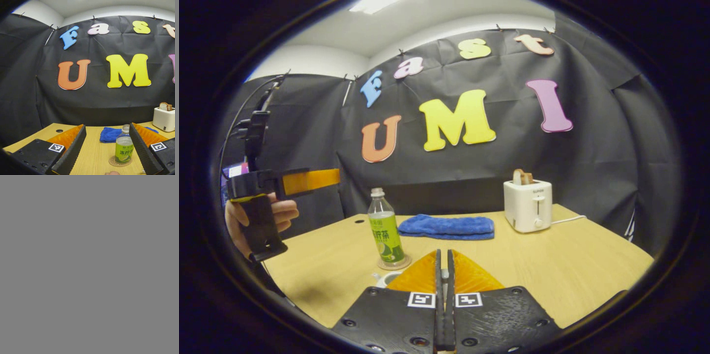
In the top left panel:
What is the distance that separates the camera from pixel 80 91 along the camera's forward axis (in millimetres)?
664

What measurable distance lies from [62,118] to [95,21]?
1152 millimetres

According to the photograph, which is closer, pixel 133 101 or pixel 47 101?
pixel 133 101

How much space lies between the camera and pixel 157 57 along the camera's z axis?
54.3 centimetres

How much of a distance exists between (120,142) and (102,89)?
448 mm

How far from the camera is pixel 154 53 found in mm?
556

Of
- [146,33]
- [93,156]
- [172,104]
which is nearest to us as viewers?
[93,156]

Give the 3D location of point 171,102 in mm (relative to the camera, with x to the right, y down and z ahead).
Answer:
(635, 138, 443)

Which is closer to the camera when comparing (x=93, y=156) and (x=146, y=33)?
(x=93, y=156)

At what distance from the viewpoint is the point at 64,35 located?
837 mm

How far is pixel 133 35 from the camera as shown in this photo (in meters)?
0.602

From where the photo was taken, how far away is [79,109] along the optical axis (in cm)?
64.5

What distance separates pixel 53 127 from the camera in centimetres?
58.3

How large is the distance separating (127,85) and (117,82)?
75mm

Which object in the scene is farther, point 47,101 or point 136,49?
point 47,101

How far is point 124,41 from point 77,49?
430mm

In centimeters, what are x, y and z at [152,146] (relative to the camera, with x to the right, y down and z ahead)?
(5.6, 6.5, 4.8)

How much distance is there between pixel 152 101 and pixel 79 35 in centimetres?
95.8

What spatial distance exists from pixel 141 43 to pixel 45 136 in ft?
3.570

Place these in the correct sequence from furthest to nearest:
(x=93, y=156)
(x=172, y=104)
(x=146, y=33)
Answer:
(x=146, y=33)
(x=172, y=104)
(x=93, y=156)

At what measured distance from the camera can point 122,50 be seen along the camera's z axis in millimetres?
605

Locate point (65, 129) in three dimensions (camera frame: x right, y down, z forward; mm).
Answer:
(-176, 336, 569)

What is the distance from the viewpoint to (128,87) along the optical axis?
1.837ft
